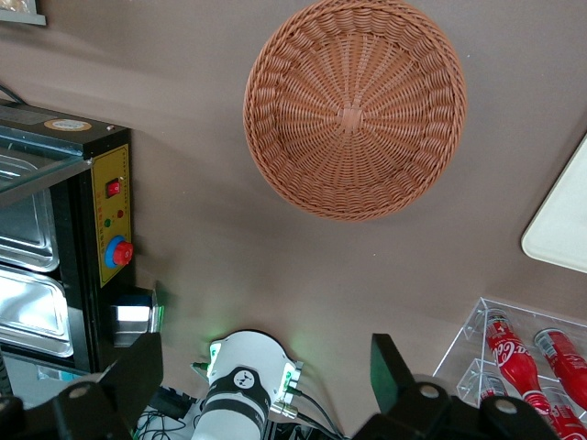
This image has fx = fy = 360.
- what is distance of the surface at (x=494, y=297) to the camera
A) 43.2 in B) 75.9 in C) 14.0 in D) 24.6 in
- D
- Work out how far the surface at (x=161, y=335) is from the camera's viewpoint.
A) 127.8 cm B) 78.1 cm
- B
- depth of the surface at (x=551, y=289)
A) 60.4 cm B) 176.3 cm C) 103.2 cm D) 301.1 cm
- A
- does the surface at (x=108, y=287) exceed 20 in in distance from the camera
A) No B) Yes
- B
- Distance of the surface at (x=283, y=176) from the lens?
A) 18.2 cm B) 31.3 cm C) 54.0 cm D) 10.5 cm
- C
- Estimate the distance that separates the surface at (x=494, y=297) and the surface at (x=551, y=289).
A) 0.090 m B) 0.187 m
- A
